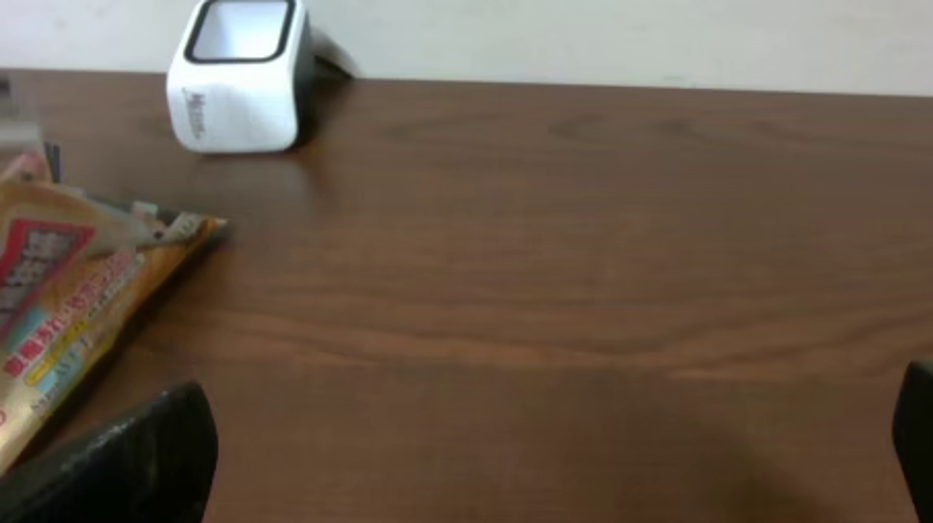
Q: lateral offset of the packet from the gripper fingers? Report lengths in cm. Roughly is fine. Tell me briefly.
A: 23 cm to the left.
Q: If the end effector travels 70 cm straight along where it's pointed, does it stop short of the scanner? Answer yes or no.
A: no
Q: To center the gripper on the scanner, go left or right? Tell me briefly.
A: The scanner? left.
Q: how far forward along the approach axis is the packet relative to the finger tips
Report lengths in cm. Roughly is fine. Tell me briefly.
A: Roughly 18 cm.
